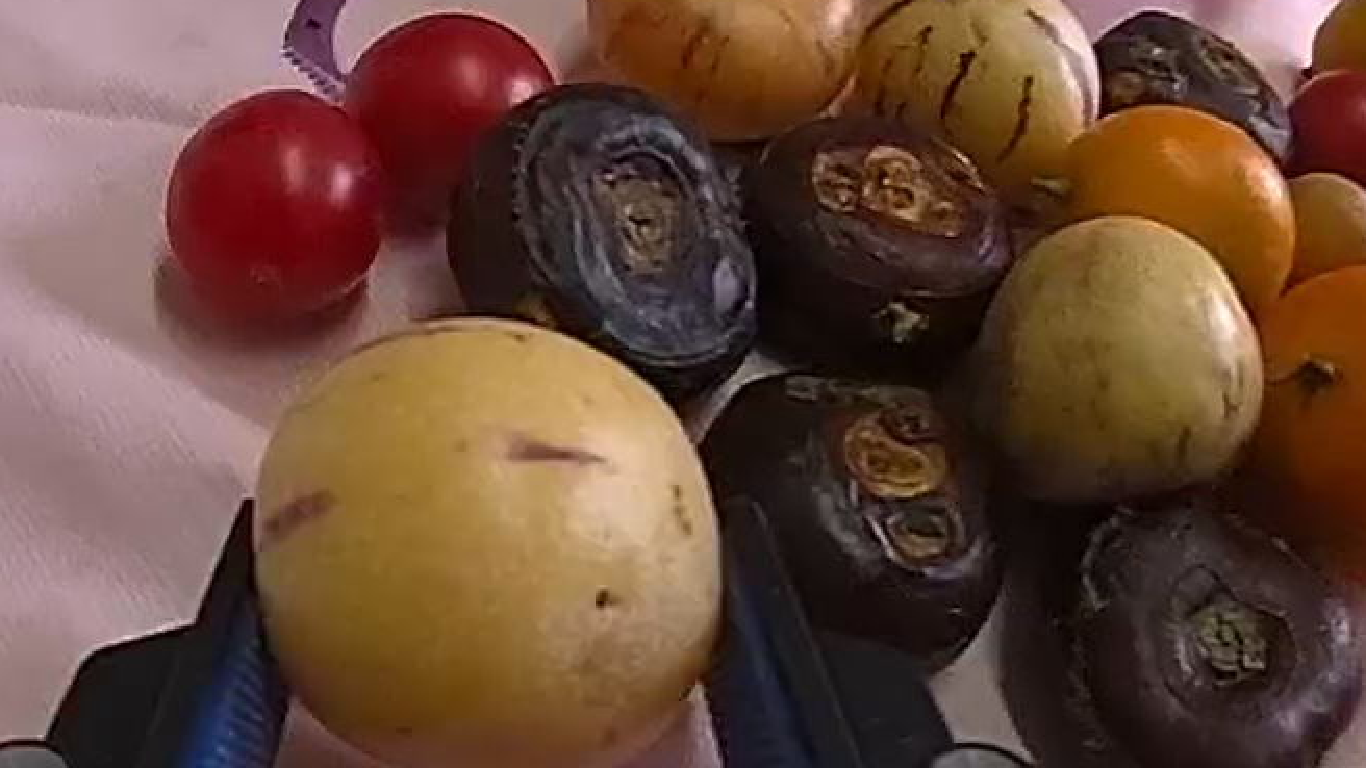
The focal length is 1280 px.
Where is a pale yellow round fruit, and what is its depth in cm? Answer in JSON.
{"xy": [492, 550], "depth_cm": 9.2}
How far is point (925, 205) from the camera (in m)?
0.168
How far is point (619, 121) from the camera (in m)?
0.160
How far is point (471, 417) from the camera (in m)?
0.099
